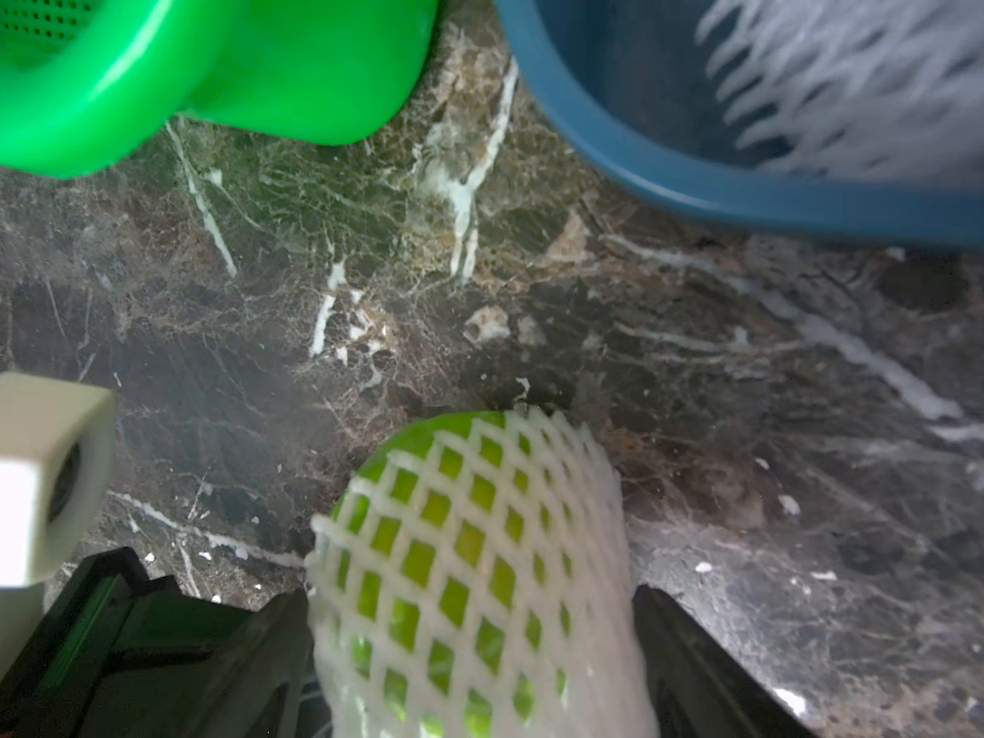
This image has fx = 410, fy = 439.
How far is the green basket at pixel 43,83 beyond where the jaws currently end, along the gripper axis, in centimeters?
1.6 cm
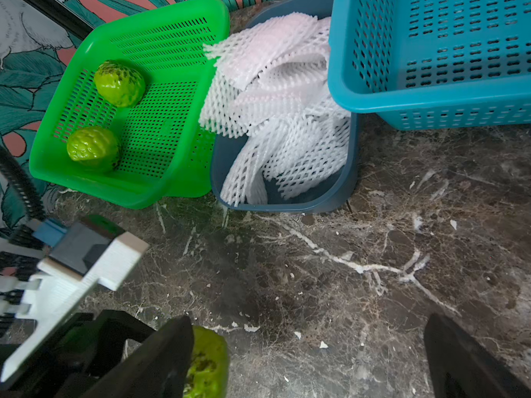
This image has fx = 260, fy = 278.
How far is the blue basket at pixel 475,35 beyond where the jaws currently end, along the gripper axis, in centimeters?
24.7 cm
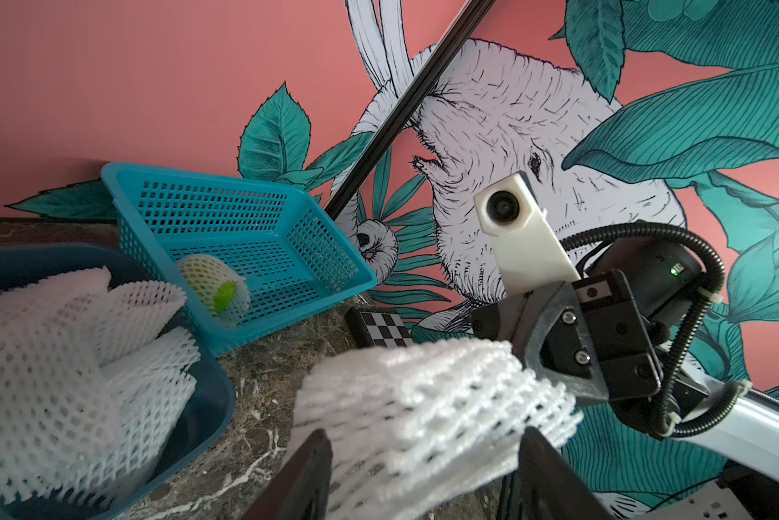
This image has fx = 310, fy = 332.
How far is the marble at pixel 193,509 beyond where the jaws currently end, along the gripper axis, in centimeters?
10.8 cm
